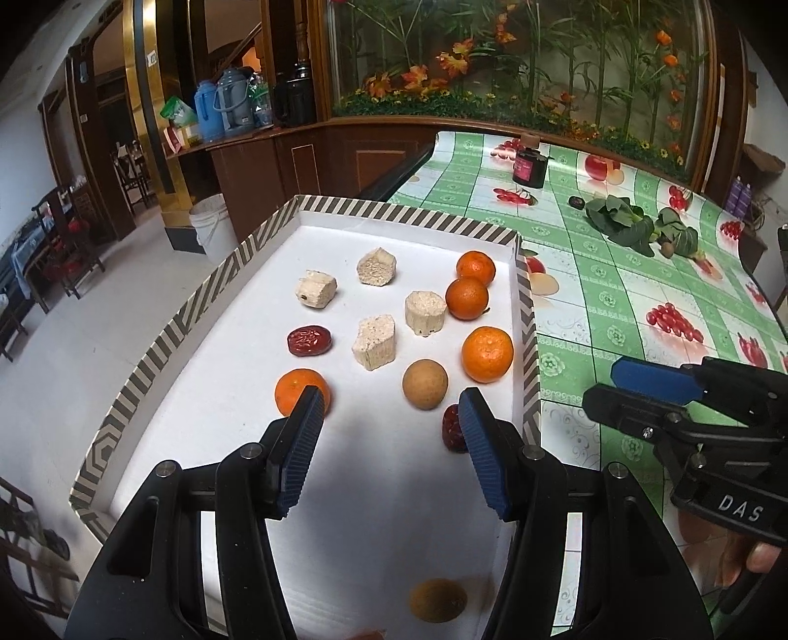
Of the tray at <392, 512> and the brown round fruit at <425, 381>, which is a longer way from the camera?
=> The brown round fruit
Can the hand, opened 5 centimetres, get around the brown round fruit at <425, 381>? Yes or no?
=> Yes
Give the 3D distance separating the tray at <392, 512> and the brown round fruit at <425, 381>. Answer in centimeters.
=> 7.1 centimetres
